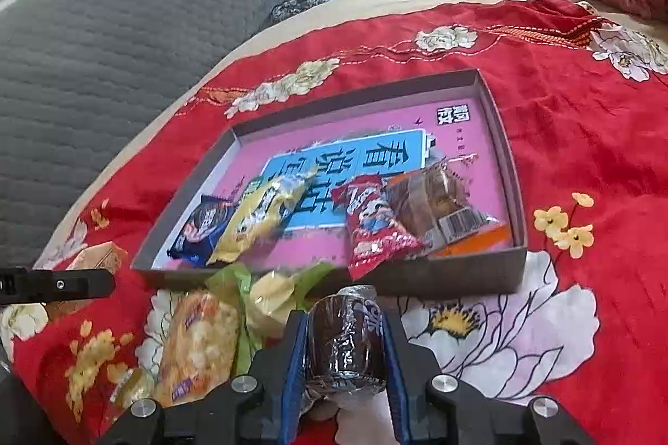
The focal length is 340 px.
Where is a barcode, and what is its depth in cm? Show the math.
Location: (466, 221)
Edge pixels: (442, 232), (482, 214)
Size in the image = √((482 − 442)² + (232 − 214)²) = 44 px
Actual size ≈ 2.3 cm
Depth = focal length × actual size / size in the image = 340 × 2.3 / 44 = 17.8 cm
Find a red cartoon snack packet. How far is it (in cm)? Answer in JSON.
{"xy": [378, 238], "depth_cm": 16.1}
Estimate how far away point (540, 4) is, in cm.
35.0
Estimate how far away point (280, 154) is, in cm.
35.1
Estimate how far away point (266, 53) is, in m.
0.652
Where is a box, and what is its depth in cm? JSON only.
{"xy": [451, 107], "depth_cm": 29.8}
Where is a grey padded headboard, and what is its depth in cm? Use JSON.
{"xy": [95, 87], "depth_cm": 60.1}
